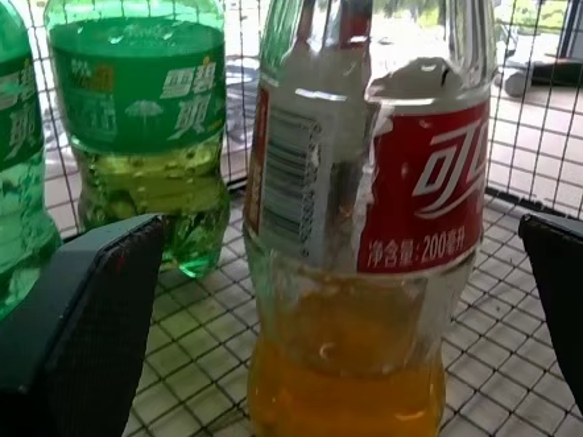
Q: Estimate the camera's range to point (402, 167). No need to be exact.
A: 10 cm.
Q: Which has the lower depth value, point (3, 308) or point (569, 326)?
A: Point (569, 326).
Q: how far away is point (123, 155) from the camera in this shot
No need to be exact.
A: 18 cm.
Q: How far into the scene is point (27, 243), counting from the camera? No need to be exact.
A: 17 cm.
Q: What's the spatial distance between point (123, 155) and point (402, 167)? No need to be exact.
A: 11 cm.
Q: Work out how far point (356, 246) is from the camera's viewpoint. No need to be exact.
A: 10 cm.
